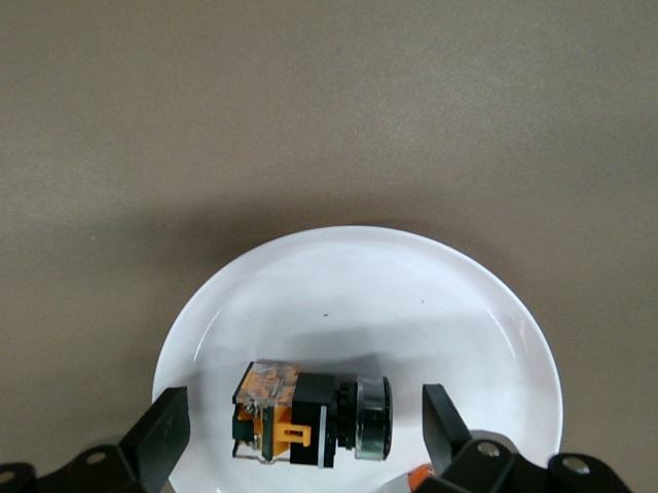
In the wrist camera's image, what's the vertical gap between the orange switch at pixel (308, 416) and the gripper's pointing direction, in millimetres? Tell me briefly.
Go 12 mm down.
